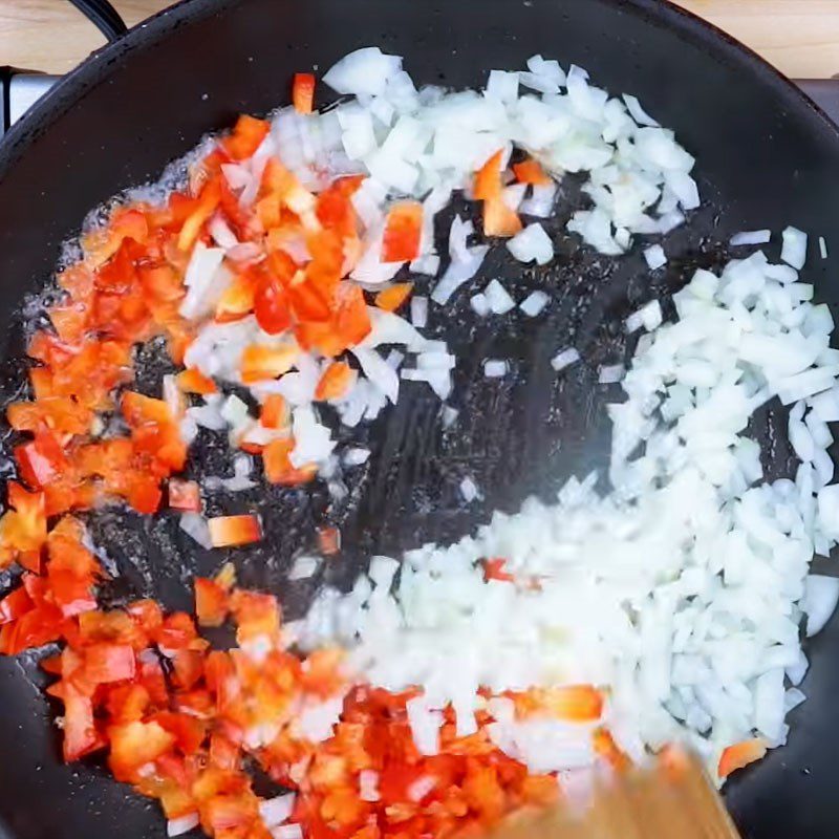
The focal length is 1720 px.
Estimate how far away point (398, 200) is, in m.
0.49
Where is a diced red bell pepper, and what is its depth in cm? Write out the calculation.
Location: (79, 726)
Opposite edges: (70, 684), (82, 756)
Apparent span = sqrt((82 - 70)^2 + (756 - 684)^2) = 73 px
Actual span ≈ 2.1 cm
Depth = focal length * actual span / apparent span = 1720 * 2.1 / 73 = 49.5 cm
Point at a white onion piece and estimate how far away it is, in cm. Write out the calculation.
Location: (363, 71)
Opposite edges: (324, 82), (401, 62)
Apparent span = sqrt((401 - 324)^2 + (82 - 62)^2) = 80 px
Actual span ≈ 2.2 cm
Depth = focal length * actual span / apparent span = 1720 * 2.2 / 80 = 47.3 cm
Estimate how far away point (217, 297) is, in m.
0.49
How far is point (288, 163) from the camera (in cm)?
48.8
